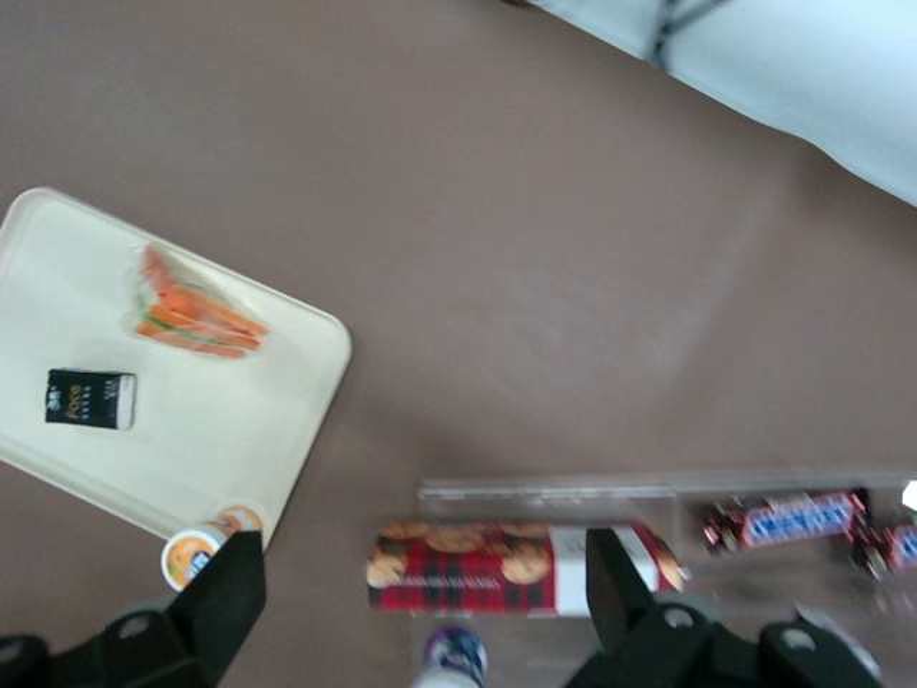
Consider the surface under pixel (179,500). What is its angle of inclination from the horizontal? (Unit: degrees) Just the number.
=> 1
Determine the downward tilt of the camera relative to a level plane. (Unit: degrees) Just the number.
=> 86
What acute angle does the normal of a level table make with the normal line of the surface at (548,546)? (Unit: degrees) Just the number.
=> 89
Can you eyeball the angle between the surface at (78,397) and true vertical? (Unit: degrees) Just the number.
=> 87
